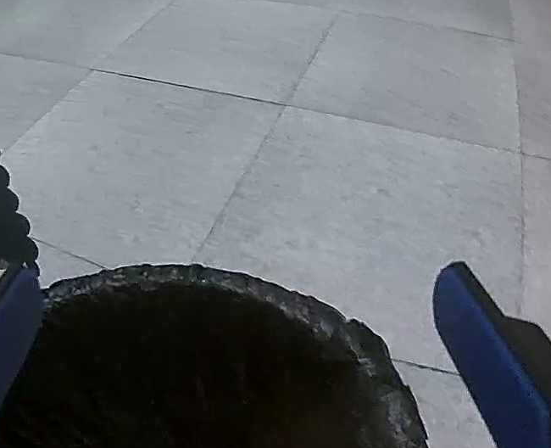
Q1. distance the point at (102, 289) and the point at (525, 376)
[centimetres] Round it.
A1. ~35cm

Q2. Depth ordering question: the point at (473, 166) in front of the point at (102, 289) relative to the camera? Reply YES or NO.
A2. NO

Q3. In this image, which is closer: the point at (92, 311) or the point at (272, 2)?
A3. the point at (92, 311)

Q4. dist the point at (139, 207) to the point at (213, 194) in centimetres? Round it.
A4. ~13cm

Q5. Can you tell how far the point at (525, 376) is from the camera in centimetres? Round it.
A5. ~8cm

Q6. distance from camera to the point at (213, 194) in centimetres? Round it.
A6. ~87cm

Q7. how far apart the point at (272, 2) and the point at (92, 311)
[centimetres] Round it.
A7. ~120cm

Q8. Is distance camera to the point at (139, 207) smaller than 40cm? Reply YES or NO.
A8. NO

